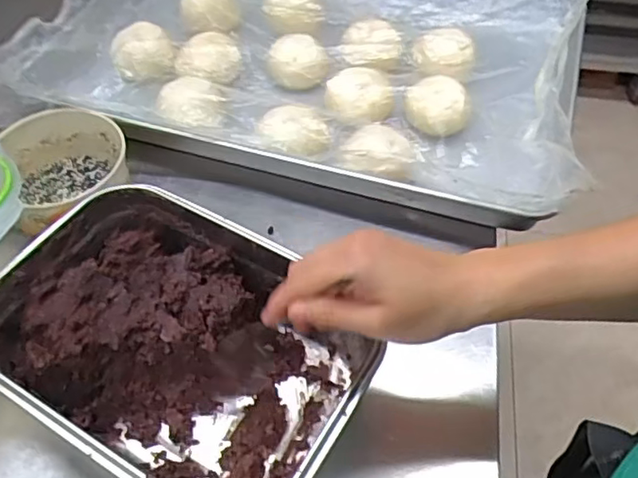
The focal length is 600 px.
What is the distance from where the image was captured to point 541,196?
1.778 ft

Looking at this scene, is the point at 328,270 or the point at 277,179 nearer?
the point at 328,270

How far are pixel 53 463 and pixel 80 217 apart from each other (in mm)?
196

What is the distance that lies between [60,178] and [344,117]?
0.314 meters

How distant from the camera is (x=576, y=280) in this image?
36.8 centimetres

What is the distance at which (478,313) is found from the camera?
1.216 ft

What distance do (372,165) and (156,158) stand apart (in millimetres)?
252

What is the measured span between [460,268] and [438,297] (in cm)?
2.5

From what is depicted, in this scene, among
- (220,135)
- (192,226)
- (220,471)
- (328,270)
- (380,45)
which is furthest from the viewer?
(380,45)

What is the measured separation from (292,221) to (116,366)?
236 mm

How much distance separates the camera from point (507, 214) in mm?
569

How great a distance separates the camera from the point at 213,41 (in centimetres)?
75.2

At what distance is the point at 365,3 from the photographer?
2.776 ft

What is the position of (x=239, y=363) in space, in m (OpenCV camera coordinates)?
(-0.060, 0.095, 0.460)

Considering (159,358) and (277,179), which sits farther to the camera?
(277,179)

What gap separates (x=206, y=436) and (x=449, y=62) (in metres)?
0.500

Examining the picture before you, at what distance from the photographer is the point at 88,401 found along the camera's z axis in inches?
18.64

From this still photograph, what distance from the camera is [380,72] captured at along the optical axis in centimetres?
69.9

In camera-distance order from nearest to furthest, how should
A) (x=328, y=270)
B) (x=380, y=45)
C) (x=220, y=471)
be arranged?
(x=328, y=270), (x=220, y=471), (x=380, y=45)

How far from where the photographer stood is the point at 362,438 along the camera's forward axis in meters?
0.475

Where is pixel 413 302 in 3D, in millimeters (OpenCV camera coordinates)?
(57, 38, 365)

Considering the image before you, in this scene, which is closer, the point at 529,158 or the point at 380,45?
the point at 529,158

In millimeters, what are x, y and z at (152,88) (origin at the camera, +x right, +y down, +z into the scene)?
(-199, -180, 723)
